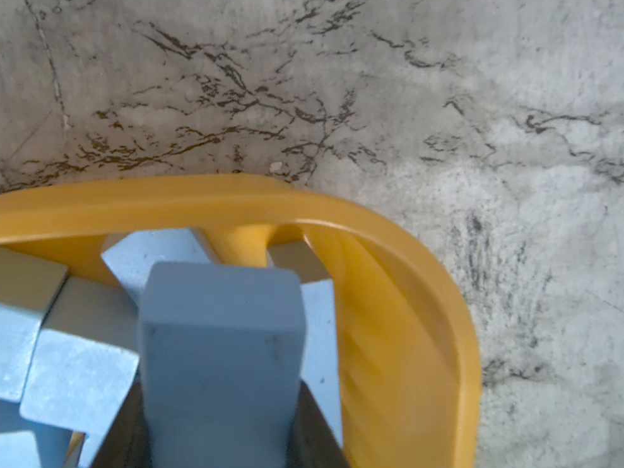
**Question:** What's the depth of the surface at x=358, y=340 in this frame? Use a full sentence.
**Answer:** The surface at x=358, y=340 has a depth from the camera of 0.157 meters.

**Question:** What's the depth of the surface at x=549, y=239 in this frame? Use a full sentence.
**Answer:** The surface at x=549, y=239 has a depth from the camera of 0.197 meters.

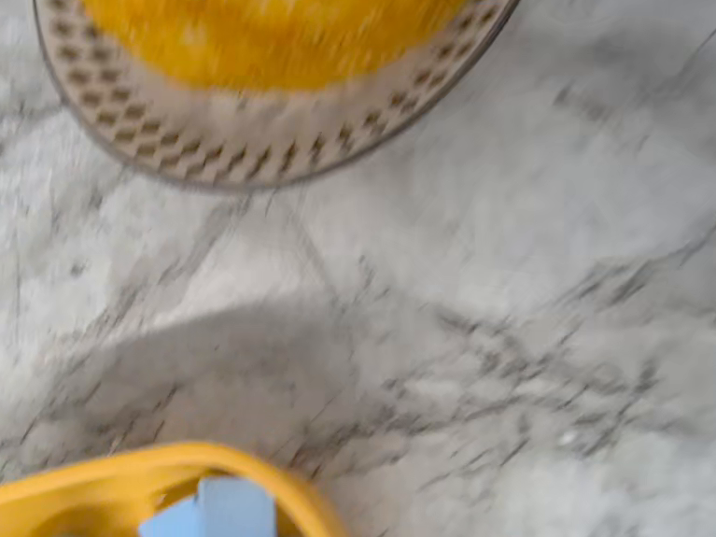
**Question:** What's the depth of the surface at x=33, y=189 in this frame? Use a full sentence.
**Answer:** The surface at x=33, y=189 has a depth from the camera of 0.296 meters.

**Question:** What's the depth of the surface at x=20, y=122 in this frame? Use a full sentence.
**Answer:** The surface at x=20, y=122 has a depth from the camera of 0.305 meters.

